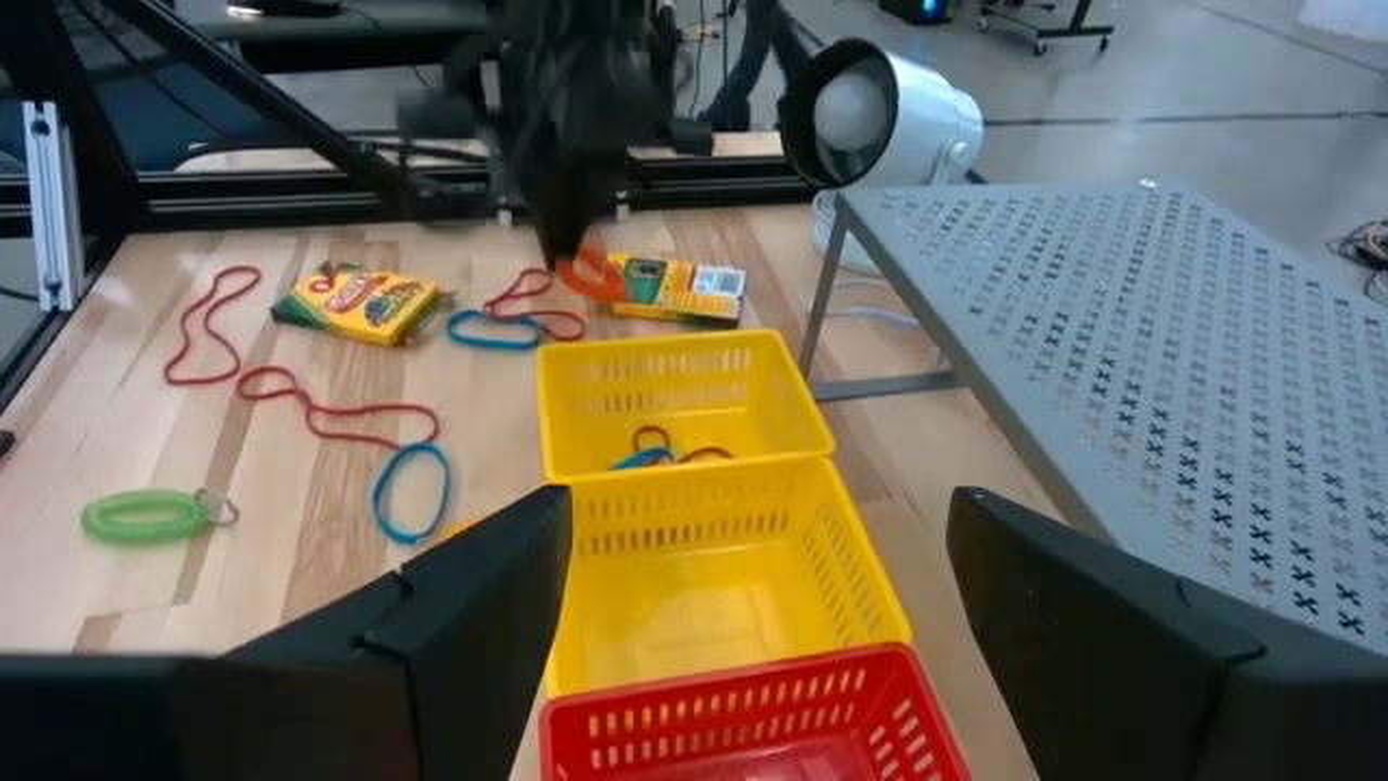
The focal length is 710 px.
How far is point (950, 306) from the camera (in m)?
0.32
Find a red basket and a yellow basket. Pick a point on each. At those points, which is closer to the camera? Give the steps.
Red basket: pixel (827, 717), depth ≈ 30.7 cm
Yellow basket: pixel (710, 387), depth ≈ 46.4 cm
Compare the depths: 30.7 < 46.4
Closer to the camera: red basket
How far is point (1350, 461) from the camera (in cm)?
25.8
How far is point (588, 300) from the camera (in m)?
0.56
